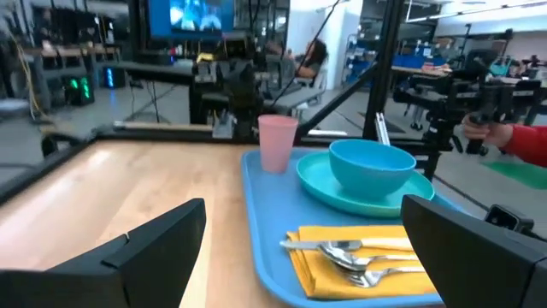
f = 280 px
> Find the distance between the surface at column 167, row 186 and the camera.
roughly 0.512 metres
> Tell me how far into the scene the surface at column 433, row 239 sits, measured from the camera.
roughly 0.088 metres
> How far off is the surface at column 432, row 264 from whoever took this picture?
roughly 0.089 metres
> The surface at column 272, row 126 is how far from the camera?
roughly 0.552 metres
> what is distance between the surface at column 3, row 128 and the surface at column 432, row 264
roughly 4.143 metres
> How far is the surface at column 3, row 128 from me, looking through this camera?
roughly 2.951 metres
